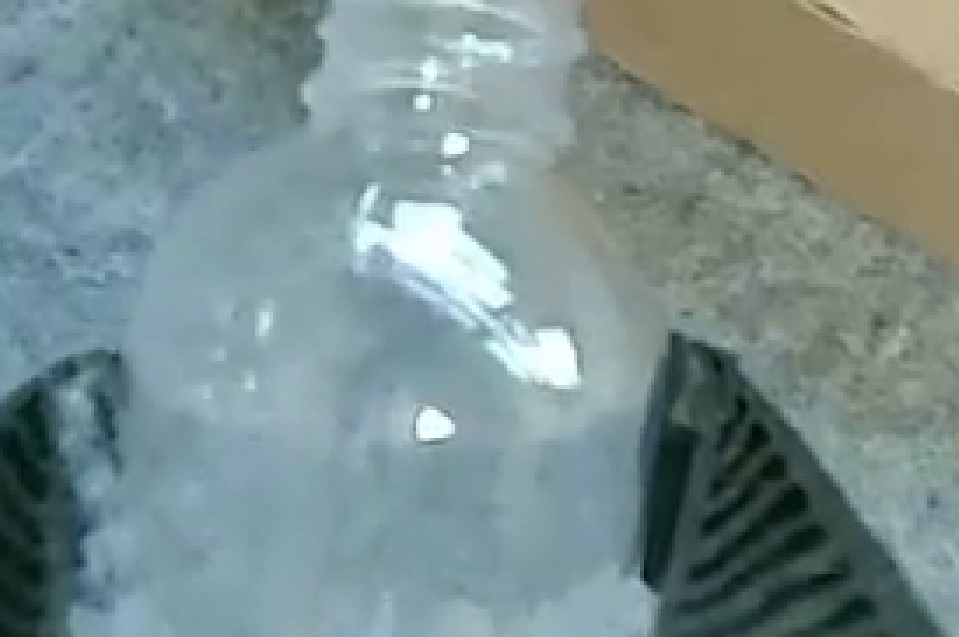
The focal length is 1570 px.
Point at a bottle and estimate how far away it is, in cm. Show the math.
Location: (390, 330)
Edge pixels: (124, 430), (642, 437)
Size in pixels = √((642 − 124)² + (437 − 430)²) = 518 px
Physical size ≈ 3.9 cm
Depth = focal length × physical size / size in pixels = 1570 × 3.9 / 518 = 11.8 cm
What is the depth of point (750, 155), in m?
0.196
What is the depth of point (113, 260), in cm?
18.5
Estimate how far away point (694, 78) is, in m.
0.188
